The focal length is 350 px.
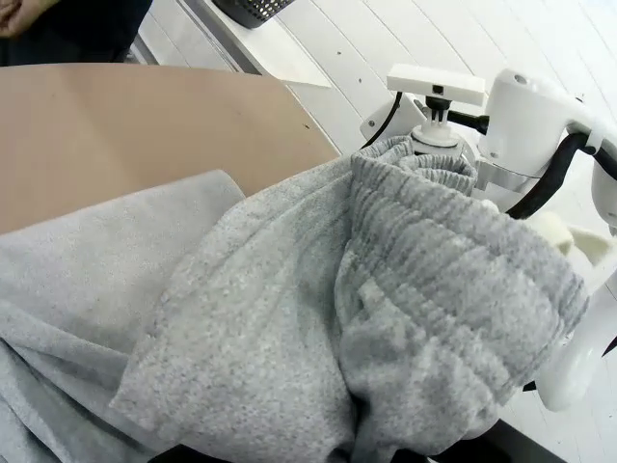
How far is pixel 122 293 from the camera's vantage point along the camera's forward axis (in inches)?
8.13

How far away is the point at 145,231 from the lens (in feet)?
0.813

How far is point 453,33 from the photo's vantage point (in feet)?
4.274

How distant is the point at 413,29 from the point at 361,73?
1.082 ft

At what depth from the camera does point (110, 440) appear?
0.481ft

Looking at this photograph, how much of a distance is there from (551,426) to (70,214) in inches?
95.92

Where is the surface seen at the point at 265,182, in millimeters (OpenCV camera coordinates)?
(-54, -66, 430)

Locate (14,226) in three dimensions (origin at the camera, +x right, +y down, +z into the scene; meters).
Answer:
(-0.183, -0.006, 0.161)

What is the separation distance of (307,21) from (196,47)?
60.9 centimetres

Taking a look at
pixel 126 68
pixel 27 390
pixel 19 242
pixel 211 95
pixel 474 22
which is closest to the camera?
pixel 27 390

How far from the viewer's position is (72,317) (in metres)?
0.169

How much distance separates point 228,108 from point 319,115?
47.67 inches

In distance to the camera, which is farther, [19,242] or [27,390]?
[19,242]

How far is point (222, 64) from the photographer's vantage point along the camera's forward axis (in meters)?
1.595

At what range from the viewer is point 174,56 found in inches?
64.19

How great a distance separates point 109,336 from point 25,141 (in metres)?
0.158

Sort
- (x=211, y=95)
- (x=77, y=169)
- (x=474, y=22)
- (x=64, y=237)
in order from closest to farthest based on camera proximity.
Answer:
1. (x=64, y=237)
2. (x=77, y=169)
3. (x=211, y=95)
4. (x=474, y=22)

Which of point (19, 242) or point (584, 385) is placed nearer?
point (19, 242)

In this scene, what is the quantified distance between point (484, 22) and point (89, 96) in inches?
64.73

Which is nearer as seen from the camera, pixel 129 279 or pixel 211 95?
pixel 129 279

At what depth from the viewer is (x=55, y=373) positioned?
0.471 feet

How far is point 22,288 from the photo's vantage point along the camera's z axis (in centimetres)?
15.0

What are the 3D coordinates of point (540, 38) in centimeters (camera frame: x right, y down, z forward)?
(108.8, -92.9, 118.4)
